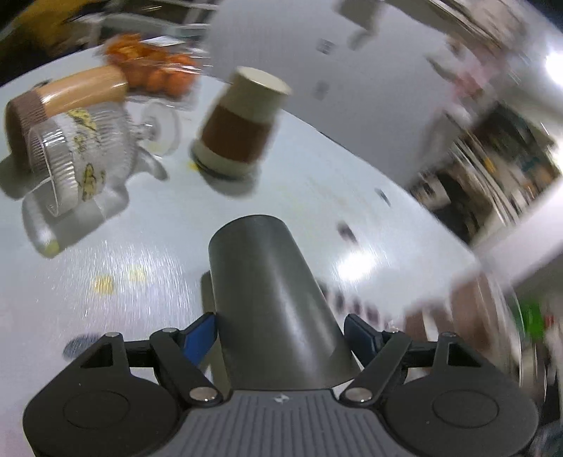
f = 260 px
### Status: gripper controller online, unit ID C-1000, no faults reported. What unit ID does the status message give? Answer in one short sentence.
The unit ID is C-1000.

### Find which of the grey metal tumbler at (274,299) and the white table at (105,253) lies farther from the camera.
white table

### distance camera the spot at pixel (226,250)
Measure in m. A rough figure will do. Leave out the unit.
0.15

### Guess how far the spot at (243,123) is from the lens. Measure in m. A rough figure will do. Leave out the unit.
0.22

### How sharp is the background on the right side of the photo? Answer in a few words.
Very blurry and out of focus.

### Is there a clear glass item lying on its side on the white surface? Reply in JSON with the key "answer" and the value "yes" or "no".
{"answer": "yes"}

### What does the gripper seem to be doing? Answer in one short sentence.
It seems to be picking up or placing a dark grey cup-like object.

